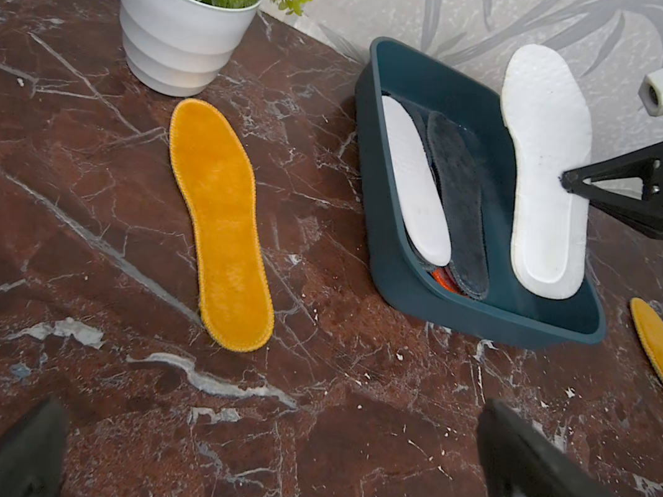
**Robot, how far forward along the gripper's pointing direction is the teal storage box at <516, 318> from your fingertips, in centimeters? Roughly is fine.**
21 centimeters

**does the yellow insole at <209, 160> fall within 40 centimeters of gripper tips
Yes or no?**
yes

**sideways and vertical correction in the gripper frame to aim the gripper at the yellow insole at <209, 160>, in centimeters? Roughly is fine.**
left: 6 centimeters, then down: 7 centimeters

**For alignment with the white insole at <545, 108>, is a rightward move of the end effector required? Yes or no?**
yes

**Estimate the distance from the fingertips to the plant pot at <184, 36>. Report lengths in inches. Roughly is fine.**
13 inches

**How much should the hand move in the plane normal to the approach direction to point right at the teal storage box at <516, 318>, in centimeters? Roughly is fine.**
right: 20 centimeters, then down: 16 centimeters

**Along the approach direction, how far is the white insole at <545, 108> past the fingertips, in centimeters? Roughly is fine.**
32 centimeters

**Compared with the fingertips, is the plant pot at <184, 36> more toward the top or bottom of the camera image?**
top

